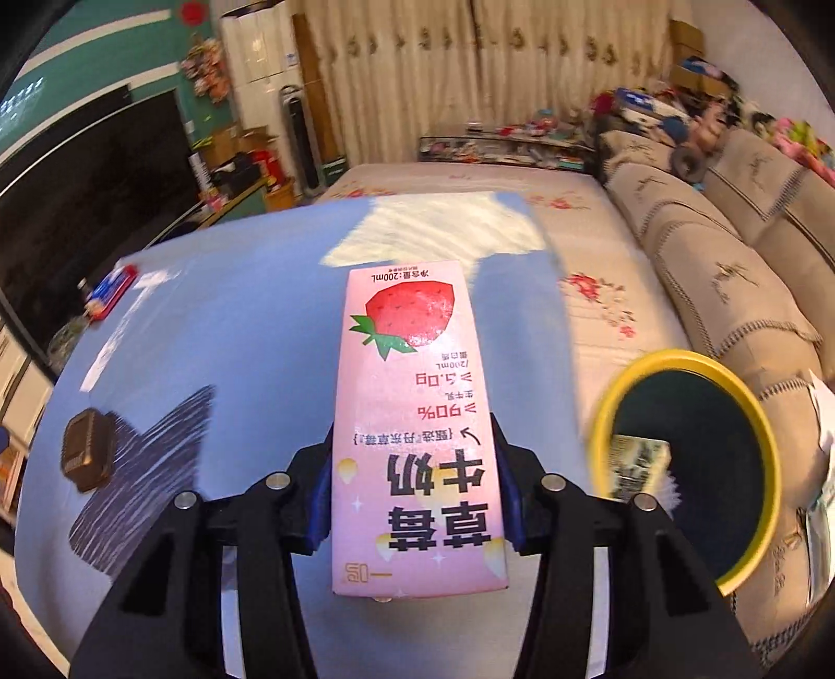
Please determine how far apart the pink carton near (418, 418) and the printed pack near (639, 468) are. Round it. 0.31 m
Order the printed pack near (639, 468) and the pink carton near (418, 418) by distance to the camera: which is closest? the pink carton
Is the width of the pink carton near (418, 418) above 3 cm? yes
